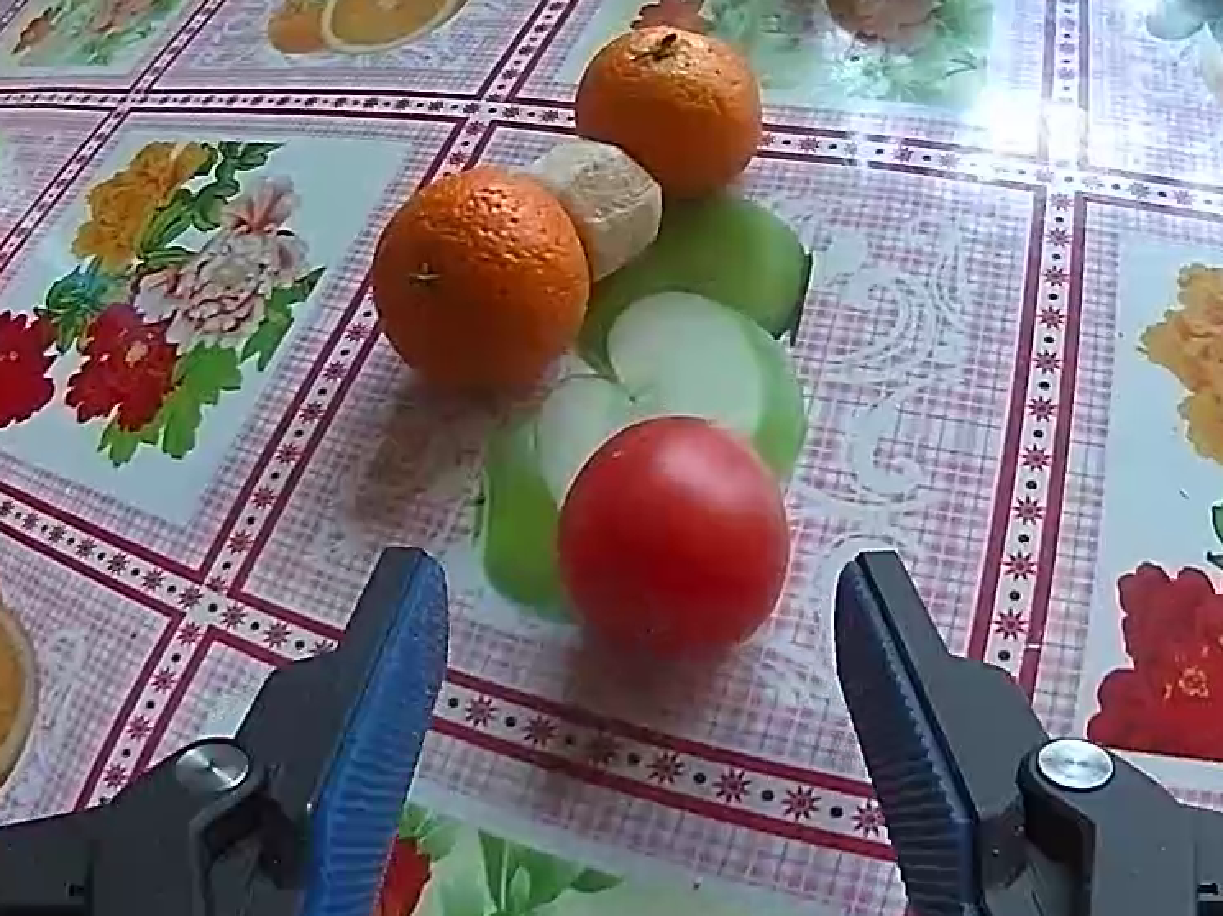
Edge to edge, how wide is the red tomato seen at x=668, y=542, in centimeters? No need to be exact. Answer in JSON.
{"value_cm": 3}

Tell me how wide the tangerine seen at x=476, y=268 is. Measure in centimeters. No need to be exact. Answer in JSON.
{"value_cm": 4}

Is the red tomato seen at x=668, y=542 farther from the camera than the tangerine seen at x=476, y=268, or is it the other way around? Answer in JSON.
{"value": "tangerine"}

